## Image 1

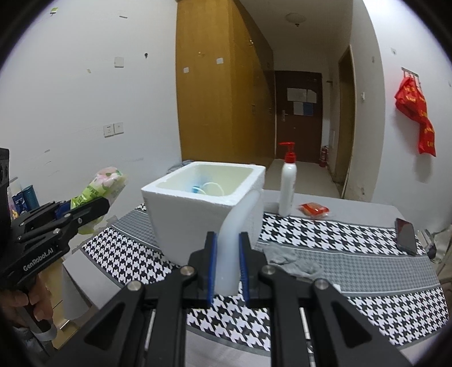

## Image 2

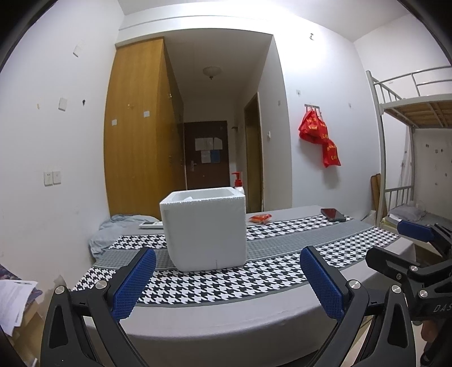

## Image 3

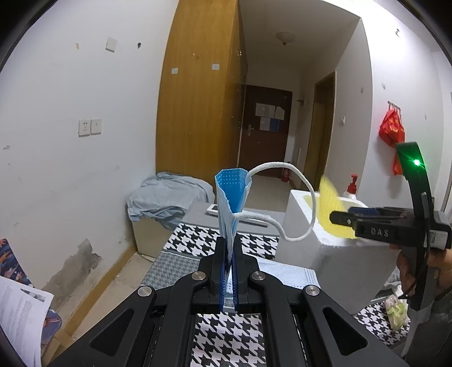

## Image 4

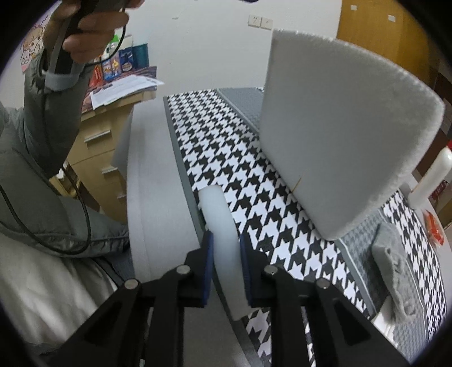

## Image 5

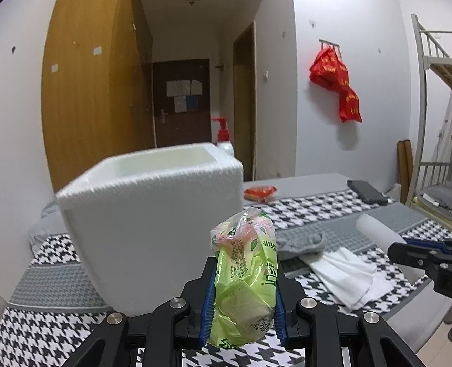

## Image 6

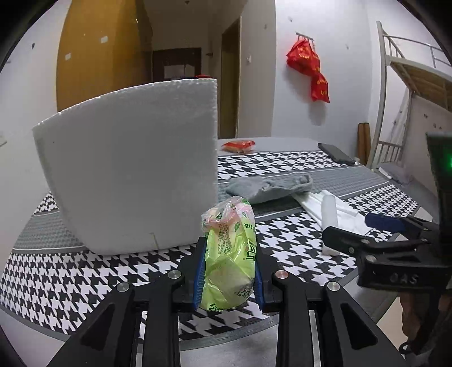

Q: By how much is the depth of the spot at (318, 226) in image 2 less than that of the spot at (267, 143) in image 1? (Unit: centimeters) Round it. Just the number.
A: 242
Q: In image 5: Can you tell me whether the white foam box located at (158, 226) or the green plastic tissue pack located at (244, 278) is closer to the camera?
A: green plastic tissue pack
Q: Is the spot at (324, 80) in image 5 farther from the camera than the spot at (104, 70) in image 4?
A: Yes.
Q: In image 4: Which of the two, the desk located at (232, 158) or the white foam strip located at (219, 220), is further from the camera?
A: desk
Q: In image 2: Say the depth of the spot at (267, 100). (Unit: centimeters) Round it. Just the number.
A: 193
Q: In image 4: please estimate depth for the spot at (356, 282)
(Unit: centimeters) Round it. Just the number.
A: 12
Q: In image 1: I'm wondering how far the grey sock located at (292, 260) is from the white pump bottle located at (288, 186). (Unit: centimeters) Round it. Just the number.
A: 20
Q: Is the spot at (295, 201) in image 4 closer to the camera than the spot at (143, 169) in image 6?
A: No.
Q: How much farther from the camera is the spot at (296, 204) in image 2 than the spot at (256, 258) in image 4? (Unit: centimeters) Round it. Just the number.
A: 155
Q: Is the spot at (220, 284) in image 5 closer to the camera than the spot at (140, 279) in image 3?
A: Yes.
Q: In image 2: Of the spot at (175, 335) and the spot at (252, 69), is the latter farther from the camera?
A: Yes.
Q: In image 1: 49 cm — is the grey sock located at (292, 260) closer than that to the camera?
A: Yes.
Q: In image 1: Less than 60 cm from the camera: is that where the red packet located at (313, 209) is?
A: Yes.
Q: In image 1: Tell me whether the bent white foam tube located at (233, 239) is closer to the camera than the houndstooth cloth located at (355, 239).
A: Yes.
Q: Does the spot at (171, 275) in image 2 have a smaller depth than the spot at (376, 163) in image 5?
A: Yes.
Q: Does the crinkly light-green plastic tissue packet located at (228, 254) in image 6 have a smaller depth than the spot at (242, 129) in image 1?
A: Yes.
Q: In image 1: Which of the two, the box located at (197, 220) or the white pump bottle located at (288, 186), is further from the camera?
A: white pump bottle
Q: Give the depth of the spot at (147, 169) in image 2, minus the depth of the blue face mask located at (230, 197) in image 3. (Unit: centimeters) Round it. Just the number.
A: 139
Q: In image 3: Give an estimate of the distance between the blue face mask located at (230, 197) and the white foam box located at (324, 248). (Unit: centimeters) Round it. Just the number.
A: 12
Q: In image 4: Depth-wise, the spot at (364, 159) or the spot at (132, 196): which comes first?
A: spot at (364, 159)
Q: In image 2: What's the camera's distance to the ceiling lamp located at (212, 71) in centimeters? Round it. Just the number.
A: 226
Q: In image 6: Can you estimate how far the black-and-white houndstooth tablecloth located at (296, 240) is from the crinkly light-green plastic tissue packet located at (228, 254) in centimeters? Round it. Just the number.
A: 13
